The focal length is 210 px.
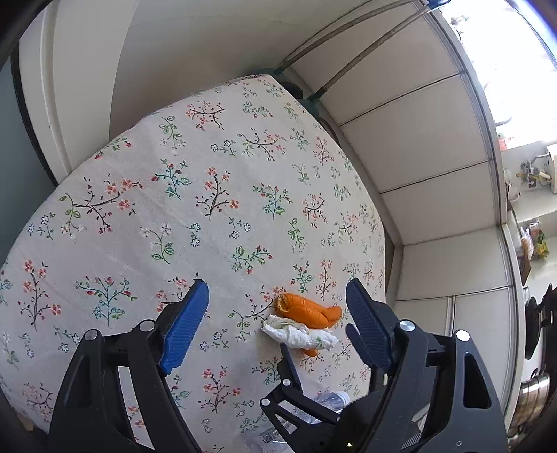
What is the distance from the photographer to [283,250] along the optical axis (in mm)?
264

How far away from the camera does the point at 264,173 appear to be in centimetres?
26.6

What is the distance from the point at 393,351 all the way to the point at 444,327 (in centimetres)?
95.7

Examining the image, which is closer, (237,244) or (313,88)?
(237,244)

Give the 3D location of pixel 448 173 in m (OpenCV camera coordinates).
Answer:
(0.743, -0.242, 0.701)

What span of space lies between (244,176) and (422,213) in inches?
40.49

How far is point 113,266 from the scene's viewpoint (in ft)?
0.456

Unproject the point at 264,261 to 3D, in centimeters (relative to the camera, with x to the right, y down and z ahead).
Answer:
(-1.6, 3.8, 24.4)

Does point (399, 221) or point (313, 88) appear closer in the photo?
point (313, 88)

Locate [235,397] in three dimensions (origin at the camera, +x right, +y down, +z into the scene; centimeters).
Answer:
(-4.8, 18.6, 18.1)

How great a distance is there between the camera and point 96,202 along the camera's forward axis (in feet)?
0.445

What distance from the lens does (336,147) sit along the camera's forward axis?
0.381 meters

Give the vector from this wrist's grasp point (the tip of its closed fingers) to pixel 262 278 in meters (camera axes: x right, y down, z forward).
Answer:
(-0.018, 0.022, 0.108)

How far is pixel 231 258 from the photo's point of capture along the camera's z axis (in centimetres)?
21.7

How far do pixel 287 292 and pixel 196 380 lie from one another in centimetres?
15.1

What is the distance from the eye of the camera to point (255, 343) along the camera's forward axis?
0.214 metres

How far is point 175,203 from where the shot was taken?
186 mm

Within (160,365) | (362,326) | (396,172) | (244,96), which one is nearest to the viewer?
(160,365)

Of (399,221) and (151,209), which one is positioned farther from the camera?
(399,221)

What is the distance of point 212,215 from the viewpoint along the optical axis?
210 mm

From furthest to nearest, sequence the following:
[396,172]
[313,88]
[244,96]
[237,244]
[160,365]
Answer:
1. [396,172]
2. [313,88]
3. [244,96]
4. [237,244]
5. [160,365]

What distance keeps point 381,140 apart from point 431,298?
0.753m

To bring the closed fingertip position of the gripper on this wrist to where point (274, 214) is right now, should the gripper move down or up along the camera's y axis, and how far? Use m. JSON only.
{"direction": "up", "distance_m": 0.052}

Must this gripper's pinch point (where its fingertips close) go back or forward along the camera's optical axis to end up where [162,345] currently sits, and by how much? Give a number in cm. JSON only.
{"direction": "back", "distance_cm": 6.7}

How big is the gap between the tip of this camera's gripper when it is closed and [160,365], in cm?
8.6

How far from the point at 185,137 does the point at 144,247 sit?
4.86 inches

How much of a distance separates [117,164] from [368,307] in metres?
0.220
